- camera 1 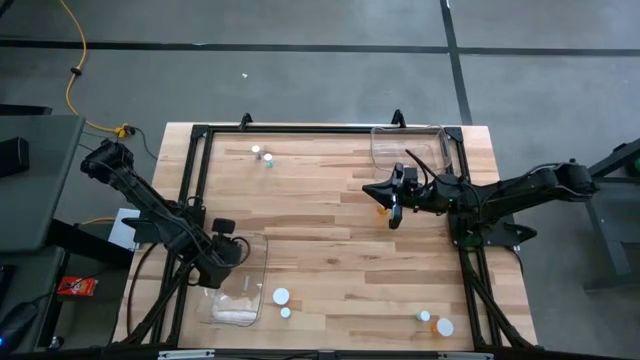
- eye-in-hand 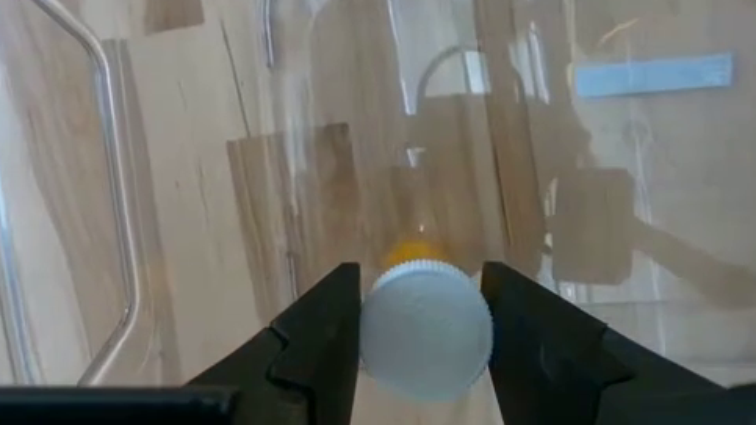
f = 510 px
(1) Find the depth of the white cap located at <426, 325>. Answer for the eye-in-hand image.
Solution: About 90 millimeters.
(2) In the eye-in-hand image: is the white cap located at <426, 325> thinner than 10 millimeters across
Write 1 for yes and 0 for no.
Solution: 0
